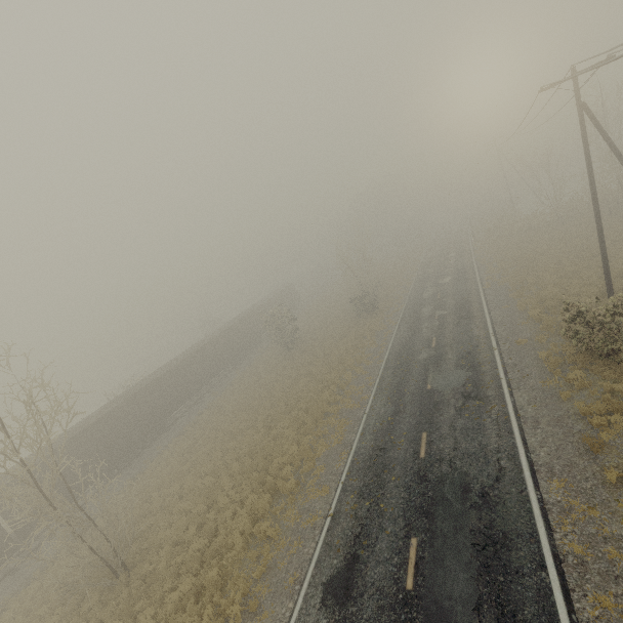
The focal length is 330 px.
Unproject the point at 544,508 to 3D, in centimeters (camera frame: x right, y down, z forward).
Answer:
(707, 600, 982)

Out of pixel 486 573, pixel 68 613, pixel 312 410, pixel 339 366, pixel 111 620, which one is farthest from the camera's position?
pixel 339 366

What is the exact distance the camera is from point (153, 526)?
1792 centimetres

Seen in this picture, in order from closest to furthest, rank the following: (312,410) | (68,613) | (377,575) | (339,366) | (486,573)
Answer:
(486,573)
(377,575)
(68,613)
(312,410)
(339,366)

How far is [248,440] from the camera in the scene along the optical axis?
70.5ft

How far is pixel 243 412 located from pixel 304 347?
11.3 m

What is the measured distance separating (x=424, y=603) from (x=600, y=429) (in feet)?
27.9

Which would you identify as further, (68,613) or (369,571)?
(68,613)

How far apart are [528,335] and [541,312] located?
8.82ft

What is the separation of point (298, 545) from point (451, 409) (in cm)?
895

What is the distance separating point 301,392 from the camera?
2509 centimetres

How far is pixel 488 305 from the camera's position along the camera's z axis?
25.0 metres

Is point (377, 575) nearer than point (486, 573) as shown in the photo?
No

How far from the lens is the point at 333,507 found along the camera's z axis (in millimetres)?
13412

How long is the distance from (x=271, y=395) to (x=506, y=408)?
18.8 m

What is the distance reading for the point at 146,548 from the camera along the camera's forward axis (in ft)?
55.7

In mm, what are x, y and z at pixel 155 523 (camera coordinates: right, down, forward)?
(-8608, 11675, 17934)

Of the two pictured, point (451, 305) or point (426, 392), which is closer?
point (426, 392)

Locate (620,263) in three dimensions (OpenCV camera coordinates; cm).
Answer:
(2034, -310, 2152)

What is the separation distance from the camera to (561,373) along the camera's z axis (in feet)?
49.0

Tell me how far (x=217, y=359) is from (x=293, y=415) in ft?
57.3
